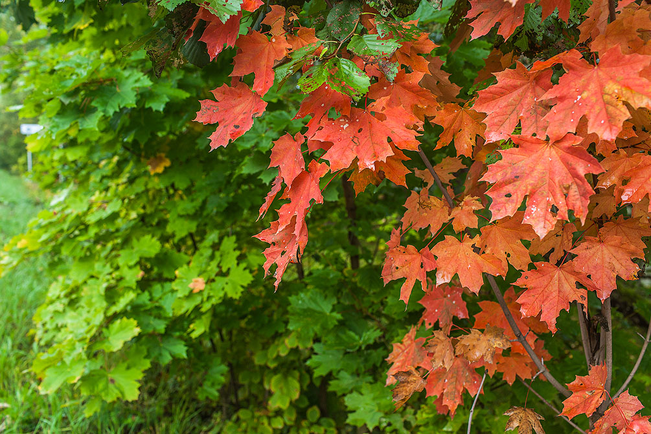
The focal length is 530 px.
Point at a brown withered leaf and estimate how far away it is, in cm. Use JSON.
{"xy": [482, 343], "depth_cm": 70.3}
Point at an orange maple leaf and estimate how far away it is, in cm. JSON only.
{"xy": [551, 291], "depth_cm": 64.1}
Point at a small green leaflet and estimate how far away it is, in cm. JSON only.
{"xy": [337, 78], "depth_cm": 56.2}
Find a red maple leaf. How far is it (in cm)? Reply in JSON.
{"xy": [541, 181], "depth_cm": 54.3}
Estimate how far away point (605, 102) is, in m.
0.52
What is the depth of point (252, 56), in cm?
62.8
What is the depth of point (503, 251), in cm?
67.2
